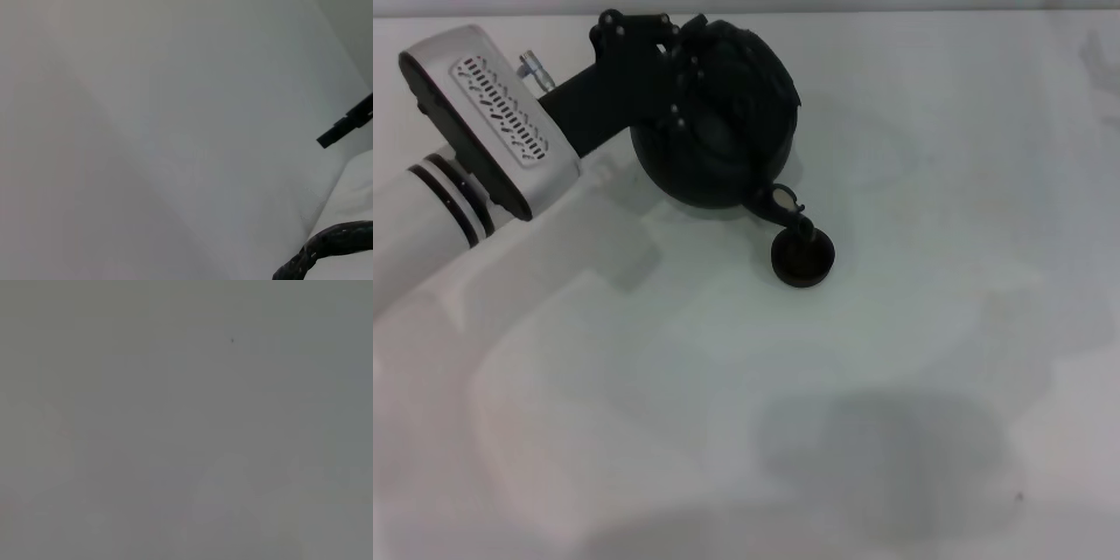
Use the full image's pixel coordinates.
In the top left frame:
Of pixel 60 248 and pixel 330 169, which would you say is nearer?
pixel 60 248

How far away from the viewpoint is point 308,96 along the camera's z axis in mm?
699

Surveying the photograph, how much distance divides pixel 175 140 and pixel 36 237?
0.638 ft

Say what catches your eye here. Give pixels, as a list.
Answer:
- handle (329,248)

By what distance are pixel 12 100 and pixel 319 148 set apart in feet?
1.749

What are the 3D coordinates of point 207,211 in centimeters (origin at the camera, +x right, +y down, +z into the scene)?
(3.1, 8.7, 44.4)

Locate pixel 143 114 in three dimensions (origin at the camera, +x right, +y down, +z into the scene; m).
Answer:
(-0.047, -0.032, 0.426)

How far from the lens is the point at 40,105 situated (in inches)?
14.14

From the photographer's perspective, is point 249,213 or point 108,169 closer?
point 108,169

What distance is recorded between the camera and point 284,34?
70.5 cm

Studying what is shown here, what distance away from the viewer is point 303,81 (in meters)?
0.703

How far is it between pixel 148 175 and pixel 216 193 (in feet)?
0.357

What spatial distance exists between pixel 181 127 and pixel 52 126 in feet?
0.537

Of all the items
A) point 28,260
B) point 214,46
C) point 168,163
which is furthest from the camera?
point 214,46

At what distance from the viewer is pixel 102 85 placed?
1.323 feet

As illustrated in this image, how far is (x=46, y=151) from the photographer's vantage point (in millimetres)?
350

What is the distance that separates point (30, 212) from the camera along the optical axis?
326 mm

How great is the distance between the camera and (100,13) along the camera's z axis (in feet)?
1.402
